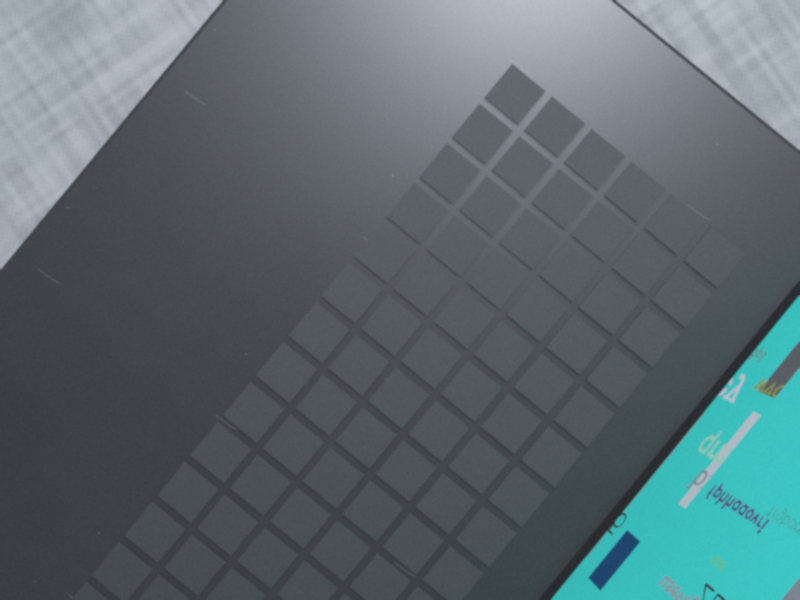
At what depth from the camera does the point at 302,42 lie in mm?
424

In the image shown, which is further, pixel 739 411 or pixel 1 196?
pixel 1 196

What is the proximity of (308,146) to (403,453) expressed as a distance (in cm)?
11.9

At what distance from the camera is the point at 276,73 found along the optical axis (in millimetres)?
424

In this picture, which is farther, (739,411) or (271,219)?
(271,219)

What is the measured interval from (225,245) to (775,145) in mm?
207

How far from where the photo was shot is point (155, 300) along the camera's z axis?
42.3 centimetres

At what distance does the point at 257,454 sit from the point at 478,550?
89mm

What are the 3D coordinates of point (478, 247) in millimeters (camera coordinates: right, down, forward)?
(29, -19, 422)

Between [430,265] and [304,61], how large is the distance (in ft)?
0.292

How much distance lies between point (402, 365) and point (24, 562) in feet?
0.515

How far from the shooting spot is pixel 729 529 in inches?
13.90

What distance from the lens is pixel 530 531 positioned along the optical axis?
0.422 meters

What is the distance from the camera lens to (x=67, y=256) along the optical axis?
42.3 centimetres

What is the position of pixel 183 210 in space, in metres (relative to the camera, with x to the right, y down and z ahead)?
(-0.080, -0.033, 0.424)

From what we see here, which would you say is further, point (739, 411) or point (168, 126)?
point (168, 126)

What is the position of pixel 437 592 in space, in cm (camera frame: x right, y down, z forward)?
(1.4, 10.8, 42.2)

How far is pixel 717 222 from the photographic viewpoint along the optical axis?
0.423 meters

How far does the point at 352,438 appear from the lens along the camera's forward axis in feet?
1.383

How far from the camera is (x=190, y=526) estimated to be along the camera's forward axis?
422 millimetres

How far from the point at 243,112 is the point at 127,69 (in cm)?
5.1
